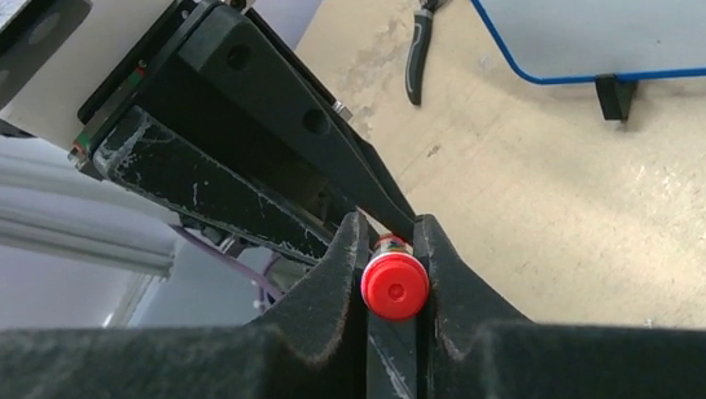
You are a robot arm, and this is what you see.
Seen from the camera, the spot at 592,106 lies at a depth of 372 mm.
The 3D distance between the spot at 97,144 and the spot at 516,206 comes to 305 mm.
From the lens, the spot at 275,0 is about 724 mm away.
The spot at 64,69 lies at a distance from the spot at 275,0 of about 605 mm.
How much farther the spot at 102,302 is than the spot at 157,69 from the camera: 792 mm.
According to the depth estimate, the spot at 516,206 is 401 mm from the camera.
